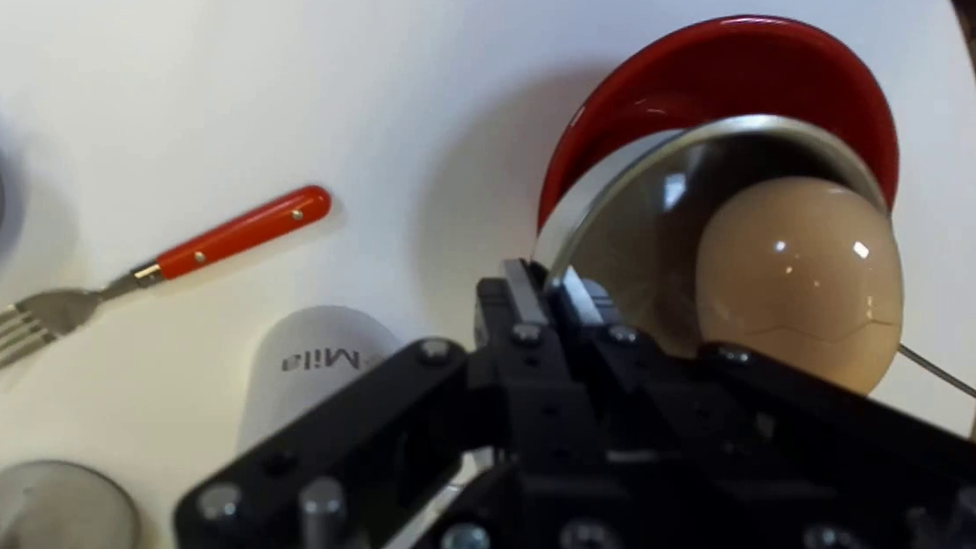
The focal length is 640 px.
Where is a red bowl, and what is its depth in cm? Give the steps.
Pixel: (765, 74)
Edges: (565, 127), (887, 105)
Size in pixels = √((887 - 565)² + (127 - 105)²) = 323 px
Actual size ≈ 13.6 cm
Depth = focal length × actual size / size in pixels = 640 × 13.6 / 323 = 26.9 cm
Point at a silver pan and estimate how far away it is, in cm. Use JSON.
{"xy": [633, 254], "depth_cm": 18.5}
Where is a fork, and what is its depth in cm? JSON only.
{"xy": [201, 257], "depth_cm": 30.6}
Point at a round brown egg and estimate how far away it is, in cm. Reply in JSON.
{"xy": [800, 276], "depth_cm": 15.4}
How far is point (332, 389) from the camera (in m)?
0.259
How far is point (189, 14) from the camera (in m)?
0.279
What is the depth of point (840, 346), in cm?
15.3
